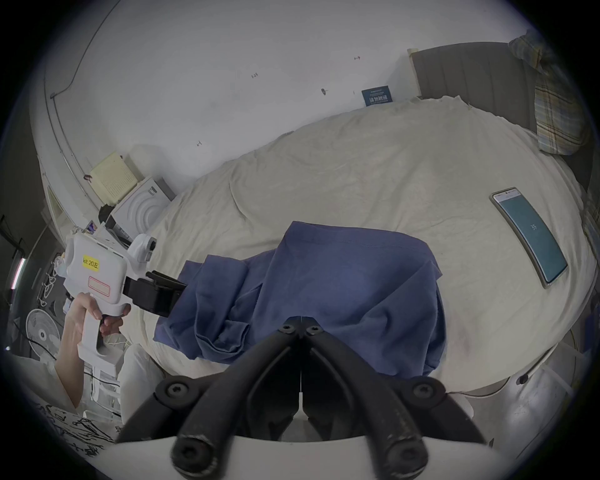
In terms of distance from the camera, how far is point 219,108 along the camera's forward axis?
36.06 inches

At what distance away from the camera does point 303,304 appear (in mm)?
154

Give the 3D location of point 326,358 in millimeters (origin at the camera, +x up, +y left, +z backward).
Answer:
(-49, -11, -63)

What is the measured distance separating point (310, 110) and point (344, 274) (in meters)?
1.126

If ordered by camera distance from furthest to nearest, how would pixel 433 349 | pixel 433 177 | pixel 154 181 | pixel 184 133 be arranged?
pixel 154 181 > pixel 184 133 > pixel 433 177 > pixel 433 349

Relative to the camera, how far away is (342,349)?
6.7cm

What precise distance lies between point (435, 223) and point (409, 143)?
0.804 ft

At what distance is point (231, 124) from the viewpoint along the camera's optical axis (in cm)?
100.3

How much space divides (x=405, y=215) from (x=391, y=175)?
0.338ft

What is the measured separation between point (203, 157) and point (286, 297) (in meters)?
1.465

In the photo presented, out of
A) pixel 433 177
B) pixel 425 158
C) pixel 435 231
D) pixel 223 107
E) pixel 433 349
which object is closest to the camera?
pixel 433 349

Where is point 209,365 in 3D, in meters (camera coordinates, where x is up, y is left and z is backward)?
(-0.173, 0.124, -0.184)

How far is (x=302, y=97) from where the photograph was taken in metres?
0.851

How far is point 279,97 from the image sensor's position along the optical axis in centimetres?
86.0

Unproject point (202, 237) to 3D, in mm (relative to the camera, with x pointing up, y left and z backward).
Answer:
(7, 260, -427)

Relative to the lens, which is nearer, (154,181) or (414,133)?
(414,133)

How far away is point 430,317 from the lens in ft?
0.330

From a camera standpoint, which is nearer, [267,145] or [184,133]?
[267,145]

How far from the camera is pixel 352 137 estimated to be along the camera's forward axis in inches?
18.30

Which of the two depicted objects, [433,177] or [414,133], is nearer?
[433,177]

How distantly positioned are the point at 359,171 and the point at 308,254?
0.235 metres

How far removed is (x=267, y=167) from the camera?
578 mm

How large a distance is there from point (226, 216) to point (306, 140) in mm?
437
